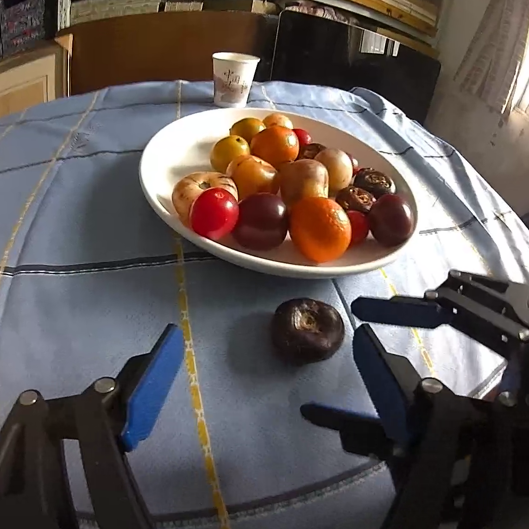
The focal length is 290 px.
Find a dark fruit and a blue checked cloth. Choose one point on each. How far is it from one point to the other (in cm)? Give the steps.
Dark fruit: pixel (306, 326), depth: about 15.3 cm
Blue checked cloth: pixel (44, 259), depth: about 16.9 cm
Gap in the image plane: about 19.6 cm
Depth gap = 16.9 - 15.3 = 1.6 cm
Distance = sqrt(gap in the image plane^2 + depth gap^2) = sqrt(19.6^2 + 1.6^2) = 19.7 cm
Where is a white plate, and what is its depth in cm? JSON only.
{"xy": [178, 151], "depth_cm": 25.0}
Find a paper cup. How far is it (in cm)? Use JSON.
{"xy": [234, 69], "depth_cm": 34.5}
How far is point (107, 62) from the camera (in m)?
0.813
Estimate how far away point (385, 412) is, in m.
0.077
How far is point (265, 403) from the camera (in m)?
0.141
